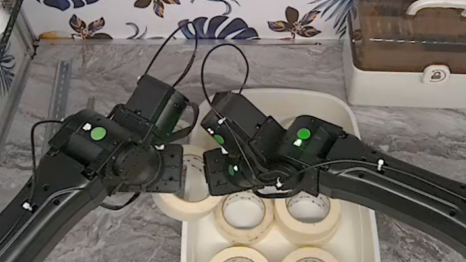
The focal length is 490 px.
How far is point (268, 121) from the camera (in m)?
0.604
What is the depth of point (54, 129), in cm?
107.2
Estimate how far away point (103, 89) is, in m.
1.138
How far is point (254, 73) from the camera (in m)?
1.170
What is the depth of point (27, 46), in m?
1.244
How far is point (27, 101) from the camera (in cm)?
113.3
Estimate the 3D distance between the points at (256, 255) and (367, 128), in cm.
42.0
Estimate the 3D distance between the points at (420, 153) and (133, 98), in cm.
69.2
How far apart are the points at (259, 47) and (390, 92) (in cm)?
34.3
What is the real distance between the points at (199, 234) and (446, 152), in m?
0.542
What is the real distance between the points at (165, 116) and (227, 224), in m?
0.383
